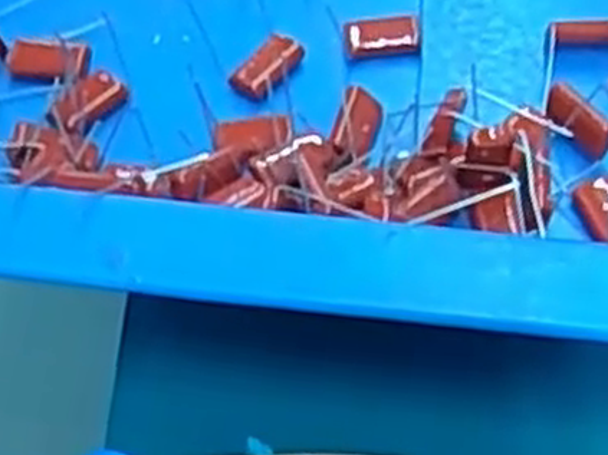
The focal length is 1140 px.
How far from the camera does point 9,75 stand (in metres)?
0.250

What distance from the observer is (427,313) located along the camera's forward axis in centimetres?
16.5

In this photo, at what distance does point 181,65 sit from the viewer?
0.246 m

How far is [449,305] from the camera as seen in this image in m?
0.164

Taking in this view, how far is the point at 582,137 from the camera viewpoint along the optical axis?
0.723ft

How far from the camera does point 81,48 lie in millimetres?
248

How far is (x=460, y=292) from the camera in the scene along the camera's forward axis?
16.5 centimetres

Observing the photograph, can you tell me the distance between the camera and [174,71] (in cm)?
24.5

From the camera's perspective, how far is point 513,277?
166 millimetres
